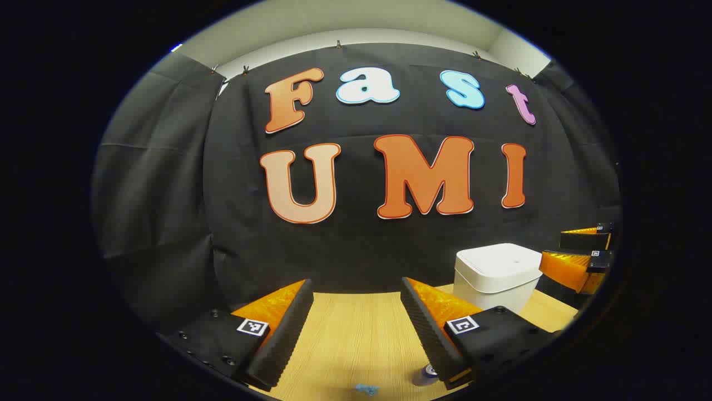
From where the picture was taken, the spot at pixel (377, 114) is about 28.6 cm away.
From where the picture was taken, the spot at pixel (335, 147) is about 30.5 cm away.
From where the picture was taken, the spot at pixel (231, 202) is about 32.9 cm away.
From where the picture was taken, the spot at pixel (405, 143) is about 28.9 cm away.
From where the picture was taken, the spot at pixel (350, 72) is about 27.4 cm away.
